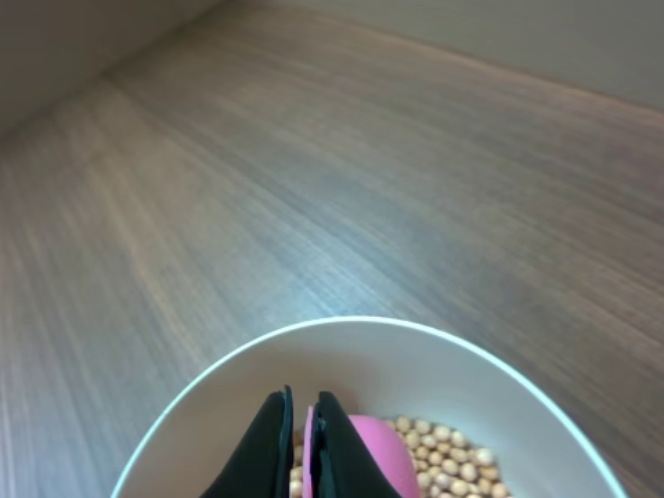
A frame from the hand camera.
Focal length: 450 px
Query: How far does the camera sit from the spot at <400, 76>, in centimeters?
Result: About 46.3 centimeters.
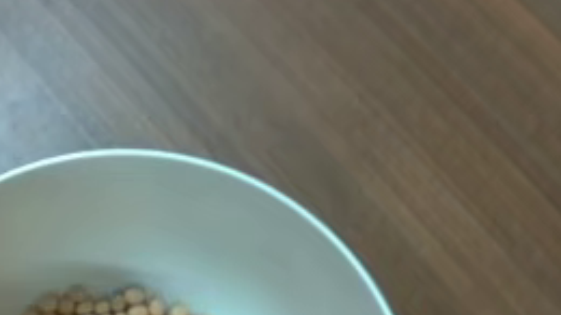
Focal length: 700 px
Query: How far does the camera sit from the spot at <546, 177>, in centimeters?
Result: About 39.2 centimeters.
